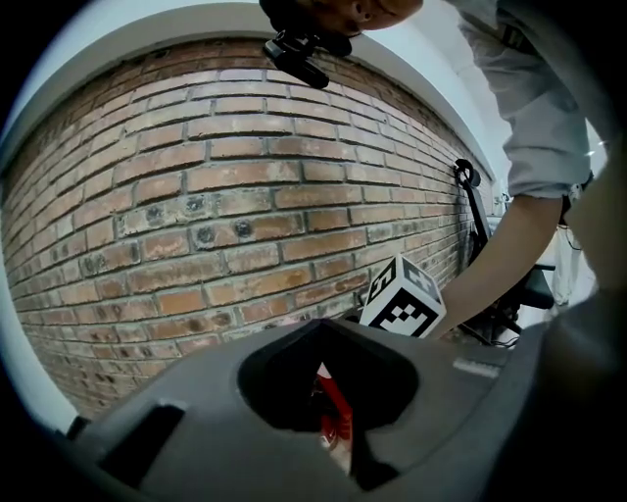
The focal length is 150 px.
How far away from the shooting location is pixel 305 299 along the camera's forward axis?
352 mm

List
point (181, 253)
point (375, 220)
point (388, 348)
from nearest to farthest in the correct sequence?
point (388, 348) < point (181, 253) < point (375, 220)

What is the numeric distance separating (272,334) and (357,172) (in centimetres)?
41.6

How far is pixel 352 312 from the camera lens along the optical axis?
23.2 cm

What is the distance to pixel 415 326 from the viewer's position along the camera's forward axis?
0.122 m

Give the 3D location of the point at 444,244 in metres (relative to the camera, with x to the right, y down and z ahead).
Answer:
(0.681, -0.032, 0.632)

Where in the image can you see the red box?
[339,403]

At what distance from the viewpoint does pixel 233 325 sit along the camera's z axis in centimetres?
28.9

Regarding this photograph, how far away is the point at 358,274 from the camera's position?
1.338 feet

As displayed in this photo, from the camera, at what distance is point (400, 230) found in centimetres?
46.2

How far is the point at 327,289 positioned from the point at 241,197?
29.4cm

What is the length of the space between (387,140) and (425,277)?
0.493m

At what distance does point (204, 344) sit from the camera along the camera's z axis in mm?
263

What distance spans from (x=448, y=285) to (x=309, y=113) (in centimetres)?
111.1

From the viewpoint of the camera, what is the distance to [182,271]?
236 millimetres

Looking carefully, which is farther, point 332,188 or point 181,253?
point 332,188

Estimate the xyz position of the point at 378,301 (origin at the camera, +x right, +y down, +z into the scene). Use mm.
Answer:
(63, 50, 136)

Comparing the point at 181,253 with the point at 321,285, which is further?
the point at 321,285
